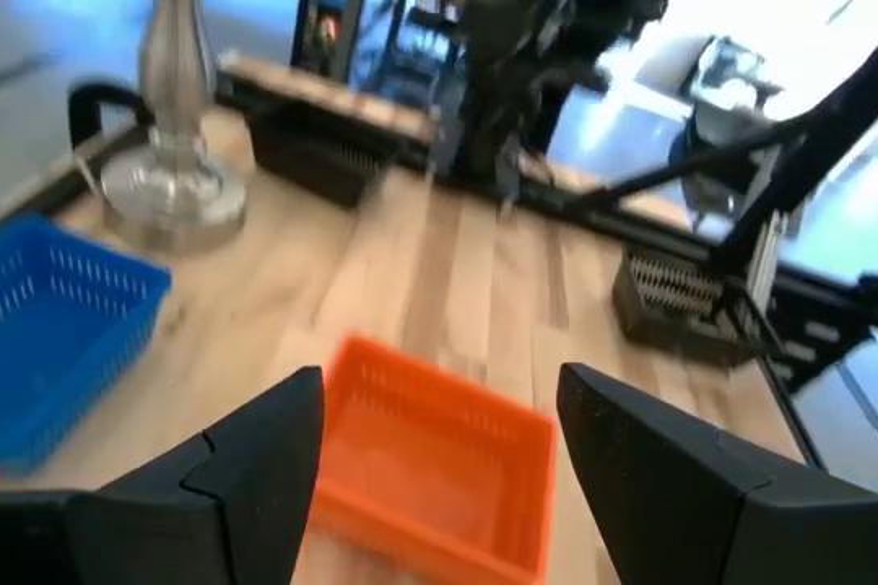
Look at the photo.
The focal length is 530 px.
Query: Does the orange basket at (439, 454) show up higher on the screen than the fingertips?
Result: no
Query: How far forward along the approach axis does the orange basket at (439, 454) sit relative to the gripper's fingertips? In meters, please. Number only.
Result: 0.226
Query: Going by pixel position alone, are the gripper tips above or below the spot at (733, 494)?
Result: above
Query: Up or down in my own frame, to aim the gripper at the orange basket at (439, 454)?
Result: down
